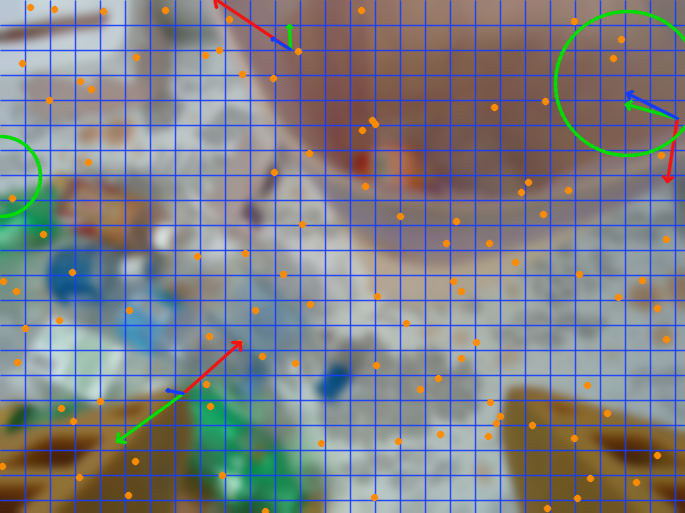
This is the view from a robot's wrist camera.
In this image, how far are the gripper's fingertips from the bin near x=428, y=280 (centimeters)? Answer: Approx. 17.8 centimeters.
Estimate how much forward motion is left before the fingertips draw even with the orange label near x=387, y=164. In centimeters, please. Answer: Approx. 27.9 centimeters.
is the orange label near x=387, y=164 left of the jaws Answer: No.
